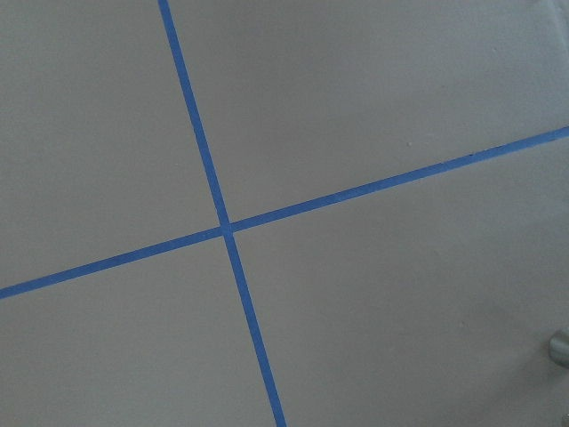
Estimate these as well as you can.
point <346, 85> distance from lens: 42.4 centimeters
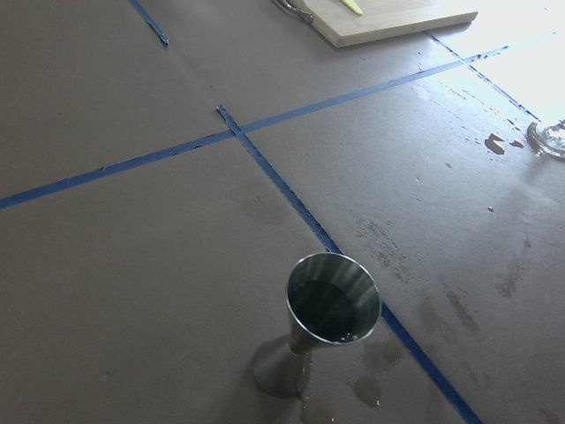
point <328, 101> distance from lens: 48.4 centimeters
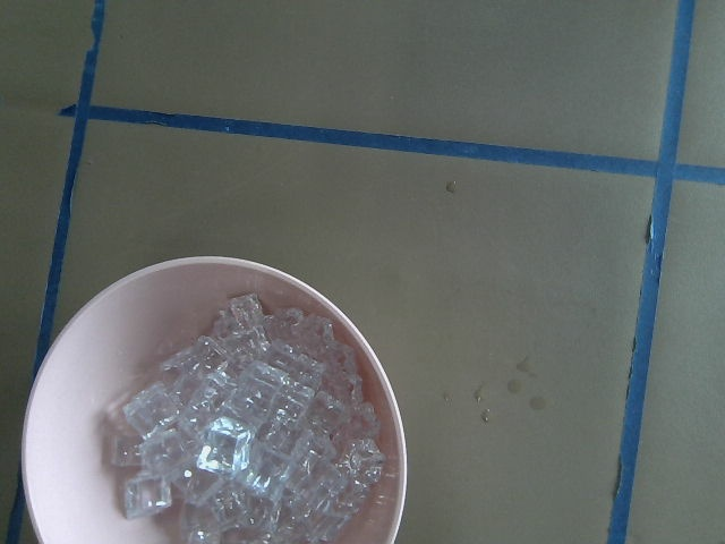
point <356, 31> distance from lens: 35.9 centimeters
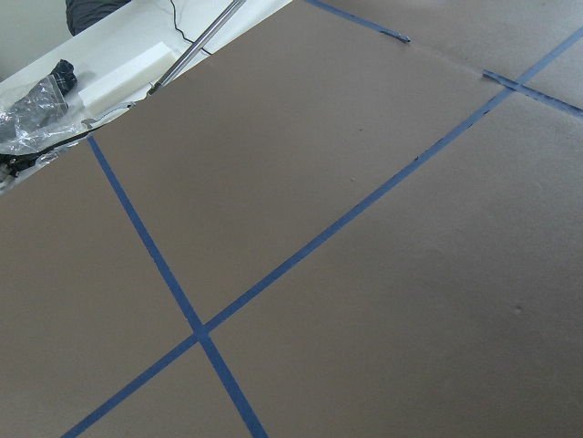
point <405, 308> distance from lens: 34.2 centimeters
